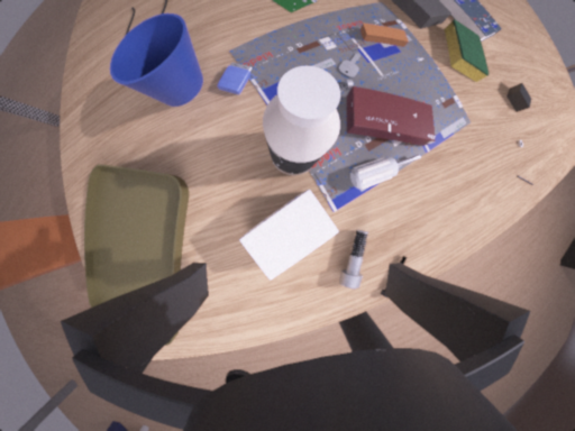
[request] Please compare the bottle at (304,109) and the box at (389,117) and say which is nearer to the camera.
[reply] The bottle.
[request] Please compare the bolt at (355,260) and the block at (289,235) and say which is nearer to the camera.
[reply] The block.
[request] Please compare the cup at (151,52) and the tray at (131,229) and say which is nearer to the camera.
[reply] The cup.
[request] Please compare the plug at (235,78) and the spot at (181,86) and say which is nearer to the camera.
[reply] The spot at (181,86).
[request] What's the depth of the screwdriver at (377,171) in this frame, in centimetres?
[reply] 21.8 cm.
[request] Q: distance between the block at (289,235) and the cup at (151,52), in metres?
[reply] 0.260 m.
